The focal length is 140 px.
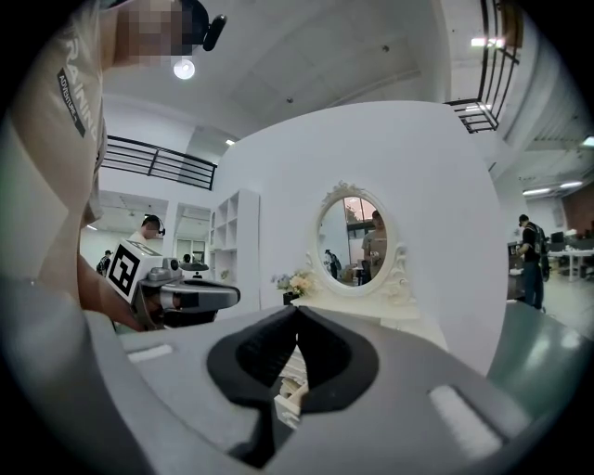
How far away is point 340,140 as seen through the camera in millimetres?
970

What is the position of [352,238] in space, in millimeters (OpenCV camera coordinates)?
(354, 14, 861)

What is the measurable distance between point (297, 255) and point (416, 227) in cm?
84.7

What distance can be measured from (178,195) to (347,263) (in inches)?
143.69

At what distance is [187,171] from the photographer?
2786 millimetres

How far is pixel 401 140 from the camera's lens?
672mm

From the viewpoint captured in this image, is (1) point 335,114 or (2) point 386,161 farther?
(1) point 335,114

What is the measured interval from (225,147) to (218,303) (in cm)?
550.8

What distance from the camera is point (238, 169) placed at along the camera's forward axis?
2.25 metres

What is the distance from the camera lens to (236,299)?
17.5 centimetres

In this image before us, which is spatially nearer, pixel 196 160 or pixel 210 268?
pixel 210 268

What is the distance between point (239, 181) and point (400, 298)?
8.002 feet

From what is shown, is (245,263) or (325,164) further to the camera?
(245,263)

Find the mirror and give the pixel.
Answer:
[357, 239]

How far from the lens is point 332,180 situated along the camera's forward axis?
986 millimetres

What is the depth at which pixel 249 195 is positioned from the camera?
60.83 inches

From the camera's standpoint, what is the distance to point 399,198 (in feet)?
2.22

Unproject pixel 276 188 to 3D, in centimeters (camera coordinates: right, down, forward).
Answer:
(-22.2, -51.1, 143.3)
